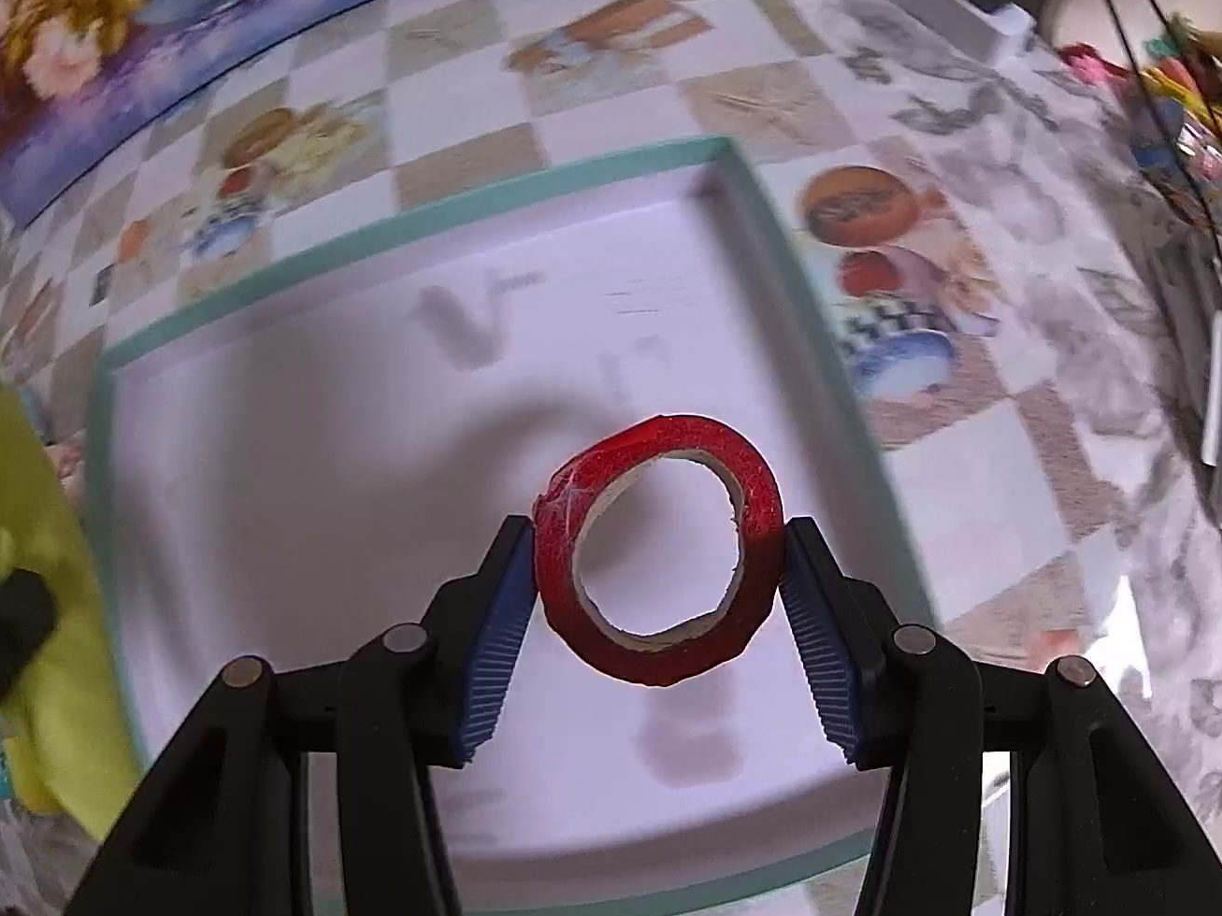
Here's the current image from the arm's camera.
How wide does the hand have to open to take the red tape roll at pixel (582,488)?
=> 5.2cm.
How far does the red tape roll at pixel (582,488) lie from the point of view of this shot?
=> 11.4cm.
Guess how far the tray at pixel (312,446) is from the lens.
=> 18.3cm.
